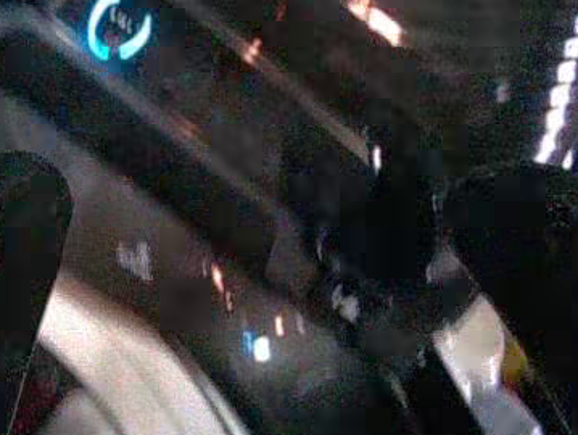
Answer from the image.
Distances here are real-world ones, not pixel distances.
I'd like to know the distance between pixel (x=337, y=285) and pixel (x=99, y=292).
156mm

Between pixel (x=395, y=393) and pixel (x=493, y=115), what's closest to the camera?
Pixel (x=493, y=115)

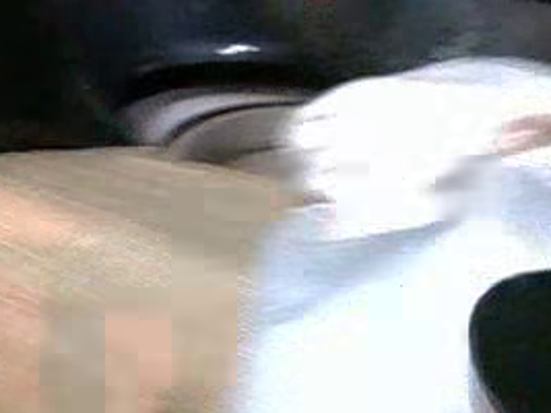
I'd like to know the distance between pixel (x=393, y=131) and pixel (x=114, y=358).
99mm

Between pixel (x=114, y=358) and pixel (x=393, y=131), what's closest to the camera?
Pixel (x=114, y=358)

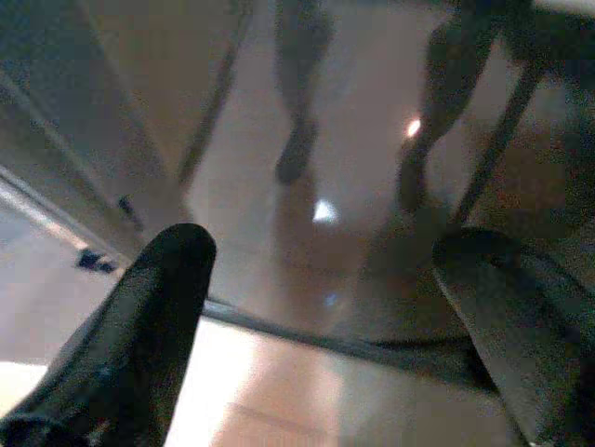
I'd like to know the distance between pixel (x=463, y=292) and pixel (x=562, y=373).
27mm

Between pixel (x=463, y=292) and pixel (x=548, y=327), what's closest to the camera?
Pixel (x=548, y=327)

